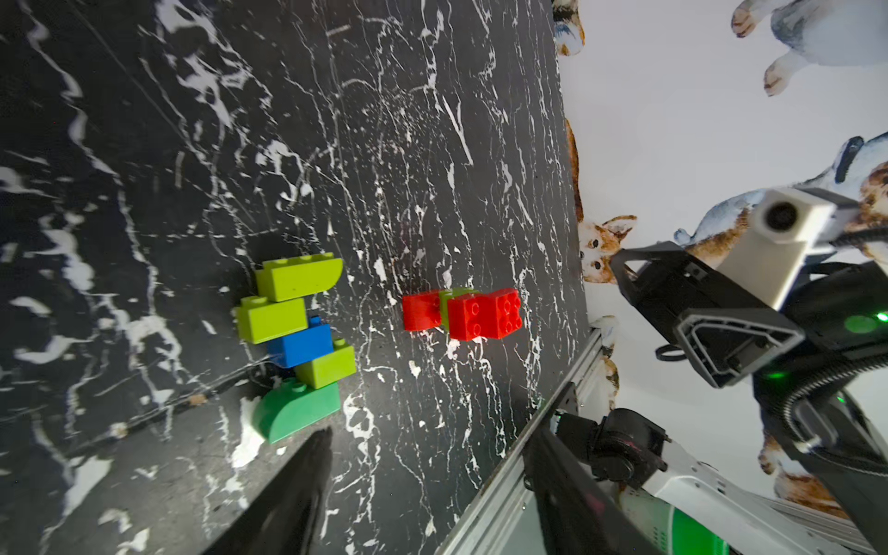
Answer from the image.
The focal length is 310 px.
Input: Along the direction of approach, how far does the blue block at 299,343 lie ahead of the tips?
Output: Looks like 91 millimeters.
Input: Whether the blue block at 299,343 is to the gripper's right.
Output: no
Input: How far apart sideways are the gripper tips and the dark green rounded brick at 297,408, and in what direction?
Output: Roughly 83 millimeters to the left for the dark green rounded brick at 297,408.
Input: The dark green rounded brick at 297,408: still ahead of the fingertips after they advance 50 millimeters in the direction they face?
Output: yes
